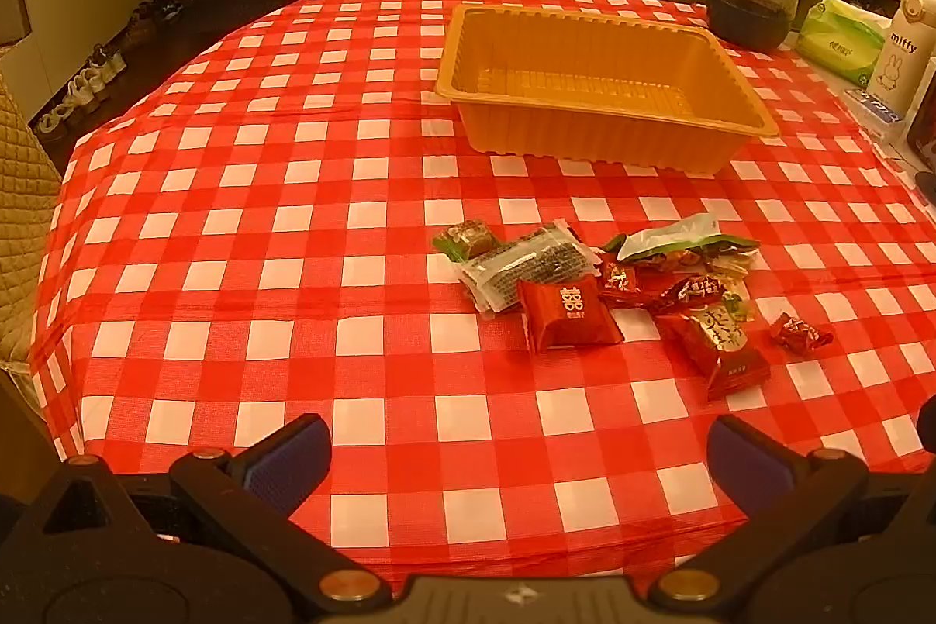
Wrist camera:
How wide do my fingers need to spread to hold the red snack packet seen at <563, 315>, in millimetres?
About 36 mm

